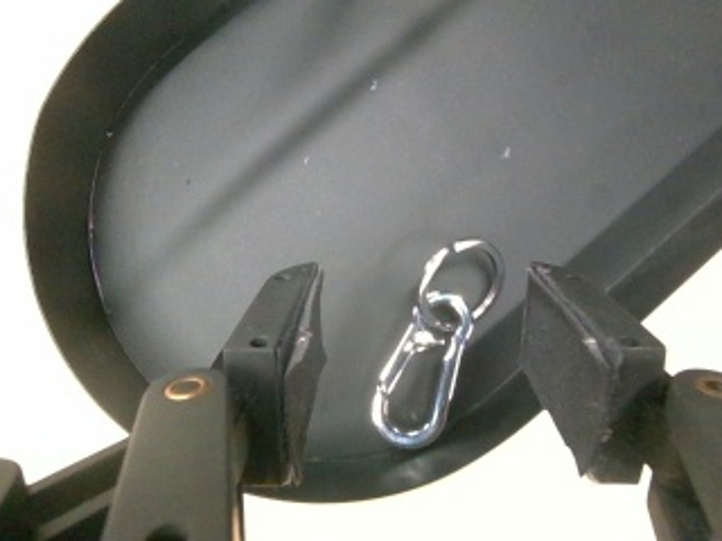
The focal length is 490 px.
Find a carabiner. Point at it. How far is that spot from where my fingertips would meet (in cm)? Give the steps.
Where the fingertips would meet: pixel (418, 303), depth ≈ 11.4 cm
Carabiner: pixel (425, 339), depth ≈ 15.4 cm
Forward = object depth - fingertip depth = 15.4 - 11.4 = 4.0 cm
Right of the fingertips ≈ 0.6 cm
Down from the fingertips ≈ 1.4 cm
Straight-line distance = sqrt(forward^2 + right^2 + down^2) = sqrt(4.0^2 + 0.6^2 + 1.4^2) = 4.3 cm
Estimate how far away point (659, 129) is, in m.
0.164
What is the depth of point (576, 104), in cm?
16.2
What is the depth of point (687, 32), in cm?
16.7
